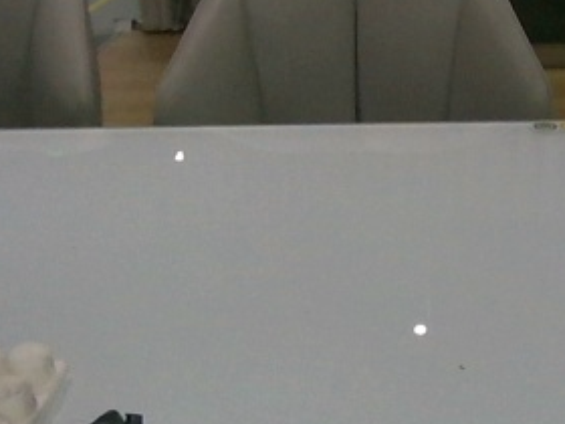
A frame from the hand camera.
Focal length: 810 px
Does the gap between the lens and the spot at (362, 418) exceed 1000 millimetres? Answer in JSON.
Answer:
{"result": false}
the spot at (473, 19) further than 400 millimetres from cam
Answer in JSON.
Answer:
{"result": true}
What's the distance from my viewpoint to the spot at (412, 219)? (in millimetres) Answer in JSON.
Answer:
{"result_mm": 704}
Estimate the distance between the camera and the spot at (424, 382). (in millimetres) Answer in JSON.
Answer:
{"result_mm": 504}
